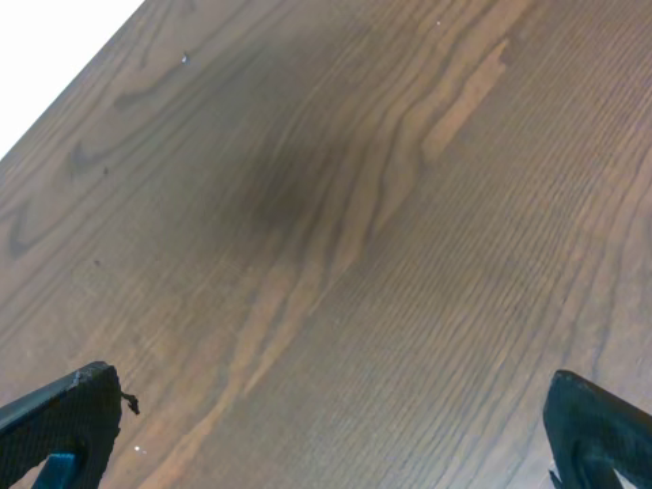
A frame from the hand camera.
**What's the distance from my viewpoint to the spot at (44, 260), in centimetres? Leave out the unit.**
39.3

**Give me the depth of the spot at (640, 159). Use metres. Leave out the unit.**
0.306

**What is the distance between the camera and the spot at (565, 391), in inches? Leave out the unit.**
3.4

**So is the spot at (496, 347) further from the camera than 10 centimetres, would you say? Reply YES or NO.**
YES.

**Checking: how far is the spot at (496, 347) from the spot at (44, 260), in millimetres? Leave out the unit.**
384

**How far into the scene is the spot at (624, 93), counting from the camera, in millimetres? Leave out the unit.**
320

